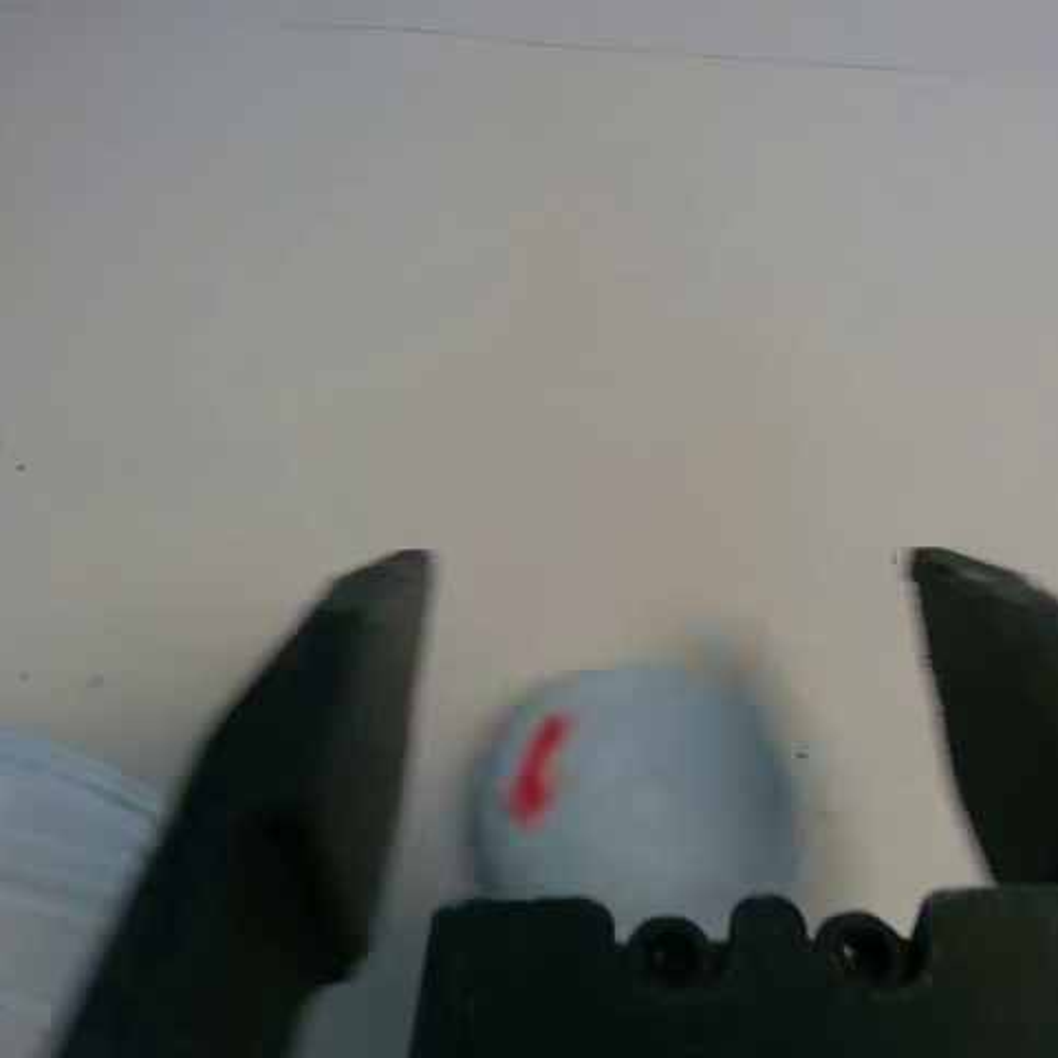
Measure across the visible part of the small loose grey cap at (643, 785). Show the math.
Real span ~ 5.9 cm
Edges: (468, 781), (799, 790)
Apparent span = sqrt((799 - 468)**2 + (790 - 781)**2) = 331 px
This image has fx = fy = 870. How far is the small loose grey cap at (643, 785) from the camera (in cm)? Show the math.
Distance from the camera = focal length * real span / apparent span = 870 * 5.9 / 331 = 15.5 cm
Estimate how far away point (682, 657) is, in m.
0.171
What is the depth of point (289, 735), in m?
0.091
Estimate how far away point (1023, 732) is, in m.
0.092
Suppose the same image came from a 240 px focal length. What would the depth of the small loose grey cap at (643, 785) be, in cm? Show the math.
Distance from the camera = focal length * real span / apparent span = 240 * 5.9 / 331 = 4.3 cm
